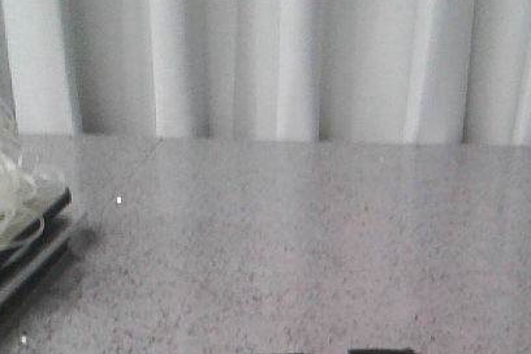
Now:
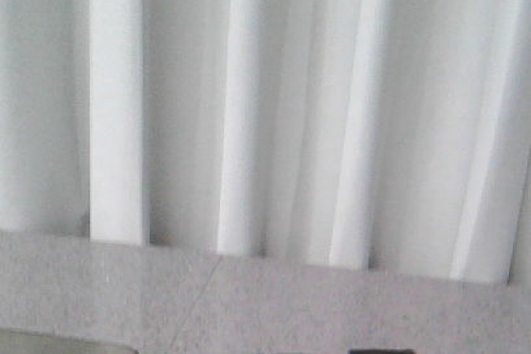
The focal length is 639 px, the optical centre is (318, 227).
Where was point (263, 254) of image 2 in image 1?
[207, 133]
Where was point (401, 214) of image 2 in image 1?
[348, 80]
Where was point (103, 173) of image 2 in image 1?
[23, 57]
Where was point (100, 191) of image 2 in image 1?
[22, 79]
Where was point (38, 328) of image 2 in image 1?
out of view
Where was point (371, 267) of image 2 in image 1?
[322, 138]
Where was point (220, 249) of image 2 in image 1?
[160, 132]
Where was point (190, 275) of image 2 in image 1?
[129, 152]
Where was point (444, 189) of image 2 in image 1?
[390, 48]
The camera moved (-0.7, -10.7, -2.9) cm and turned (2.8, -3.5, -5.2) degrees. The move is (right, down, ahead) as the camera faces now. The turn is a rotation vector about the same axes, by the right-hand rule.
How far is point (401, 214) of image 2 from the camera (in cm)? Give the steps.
Match in image 1: (348, 80)
Lens distortion: small
Corrected for the turn = (348, 80) rotated by (-2.8, 3.5, 5.2) degrees = (399, 117)
Disparity in y = 117 - 214 = -97 px
Pixels from centre = 117 - 227 = -110 px
Depth = (focal length * move down - pixels from centre * move ahead) / disparity = (639 * (-10.7) - (-110) * (-2.9)) / (-97) = (-6837.3 - 319) / (-97) = -7156.3 / (-97) = 73.8 cm
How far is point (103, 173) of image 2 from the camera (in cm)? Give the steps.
Match in image 1: (23, 57)
Lens distortion: small
Corrected for the turn = (23, 57) rotated by (-2.8, 3.5, 5.2) degrees = (87, 71)
Disparity in y = 71 - 173 = -102 px
Pixels from centre = 71 - 227 = -156 px
Depth = (focal length * move down - pixels from centre * move ahead) / disparity = (639 * (-10.7) - (-156) * (-2.9)) / (-102) = (-6837.3 - 452.4) / (-102) = -7289.7 / (-102) = 71.5 cm
